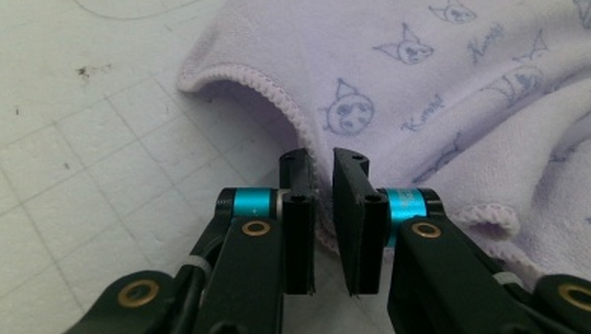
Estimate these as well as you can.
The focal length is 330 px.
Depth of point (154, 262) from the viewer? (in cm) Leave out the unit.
9.8
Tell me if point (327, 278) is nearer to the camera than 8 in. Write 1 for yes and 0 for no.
1
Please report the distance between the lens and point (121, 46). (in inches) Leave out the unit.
5.5
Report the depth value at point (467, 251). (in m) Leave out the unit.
0.062
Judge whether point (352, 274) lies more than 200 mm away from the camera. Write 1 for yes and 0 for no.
0
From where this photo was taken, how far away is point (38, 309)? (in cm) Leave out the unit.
8.7
